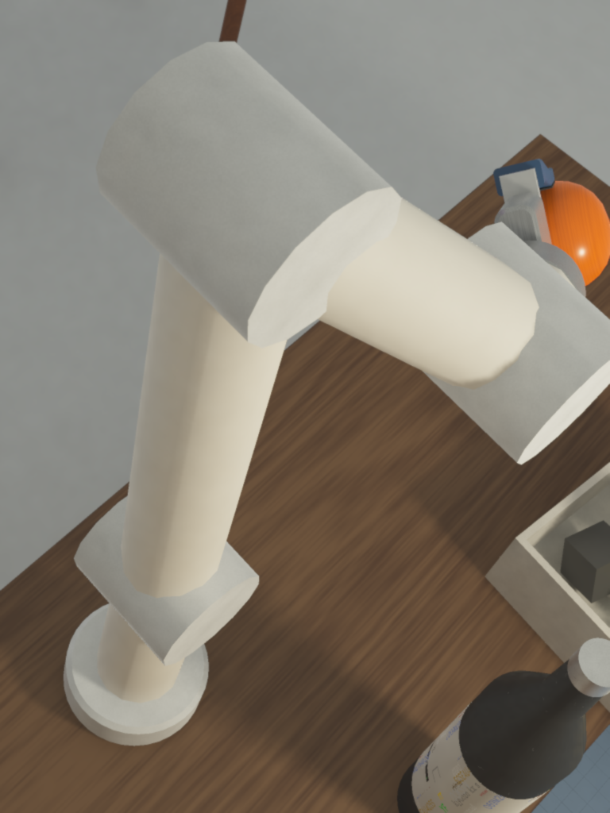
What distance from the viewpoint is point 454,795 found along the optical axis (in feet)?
2.955

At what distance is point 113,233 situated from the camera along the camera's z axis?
2.052 m

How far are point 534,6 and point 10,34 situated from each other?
1.028m

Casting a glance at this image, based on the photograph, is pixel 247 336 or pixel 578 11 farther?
pixel 578 11

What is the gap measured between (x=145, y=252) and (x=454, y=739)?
1299 mm

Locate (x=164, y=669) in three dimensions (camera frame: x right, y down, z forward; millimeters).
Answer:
(-98, 184, 913)

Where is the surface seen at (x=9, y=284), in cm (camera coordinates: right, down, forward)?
(-44.3, -18.2, 195.9)

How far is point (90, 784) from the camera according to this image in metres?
0.957

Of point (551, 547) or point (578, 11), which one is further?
point (578, 11)

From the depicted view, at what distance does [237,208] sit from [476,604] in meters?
0.698

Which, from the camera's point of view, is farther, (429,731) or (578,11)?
(578,11)

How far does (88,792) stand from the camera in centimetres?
95.3

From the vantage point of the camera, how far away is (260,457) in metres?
1.135

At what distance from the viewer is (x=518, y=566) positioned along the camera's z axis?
1076 mm

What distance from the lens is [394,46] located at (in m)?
2.427

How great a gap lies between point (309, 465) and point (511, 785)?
37.7cm

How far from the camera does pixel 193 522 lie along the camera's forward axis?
27.74 inches
